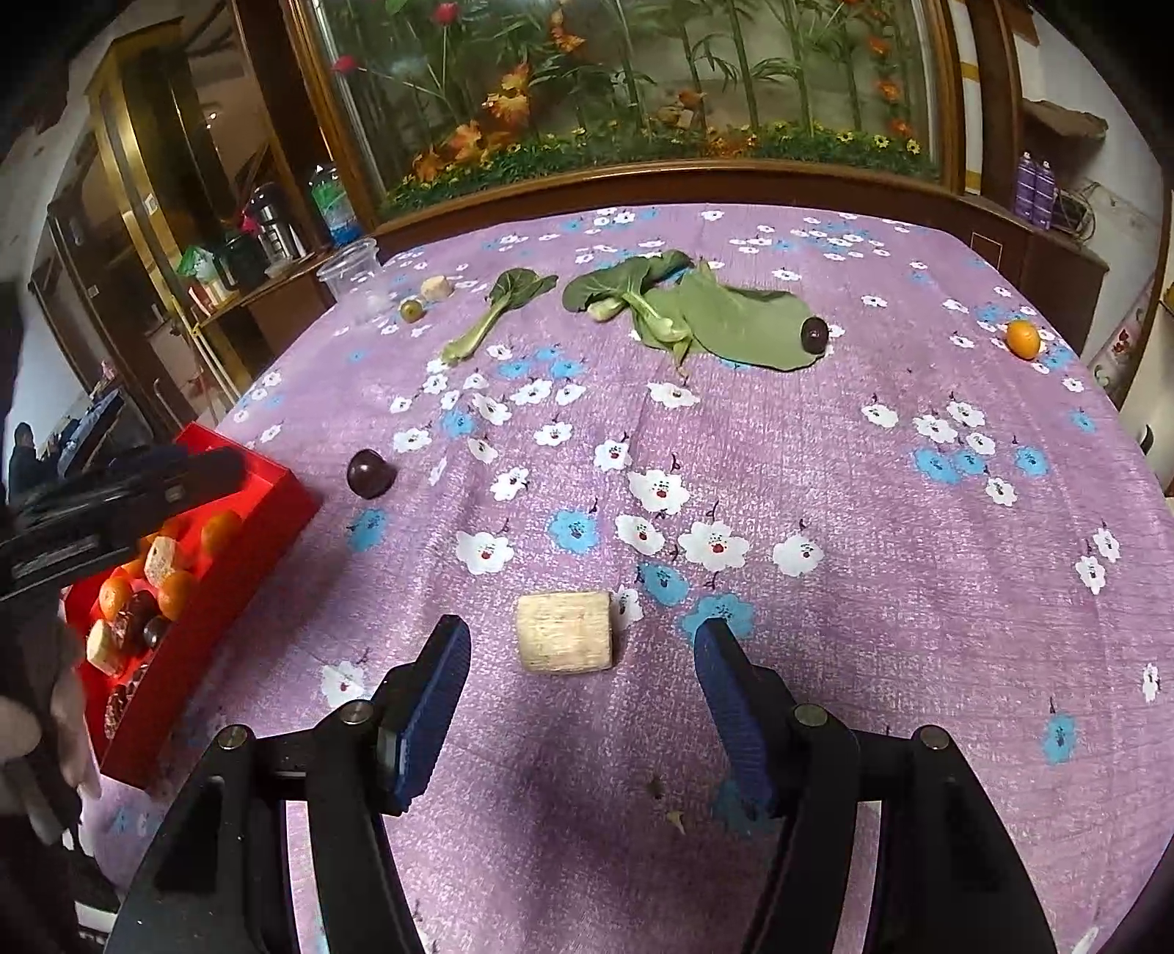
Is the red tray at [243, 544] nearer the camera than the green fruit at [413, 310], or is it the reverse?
The red tray
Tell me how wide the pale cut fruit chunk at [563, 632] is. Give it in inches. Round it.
1 inch
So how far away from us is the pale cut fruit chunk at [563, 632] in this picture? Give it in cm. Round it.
14 centimetres
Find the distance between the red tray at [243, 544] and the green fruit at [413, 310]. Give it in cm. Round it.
29 centimetres
